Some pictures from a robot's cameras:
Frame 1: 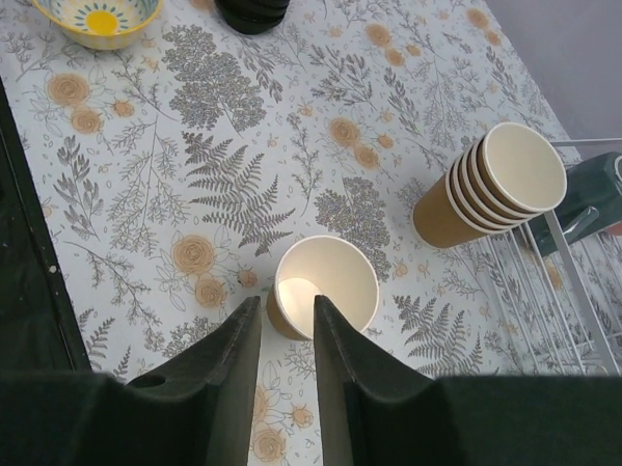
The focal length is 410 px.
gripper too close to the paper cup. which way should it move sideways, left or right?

left

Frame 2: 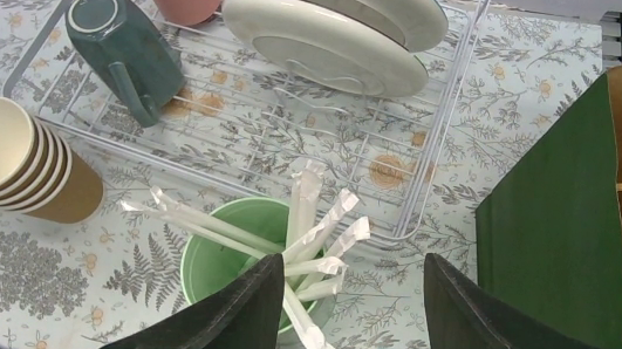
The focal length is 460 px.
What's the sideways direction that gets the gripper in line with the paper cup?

left

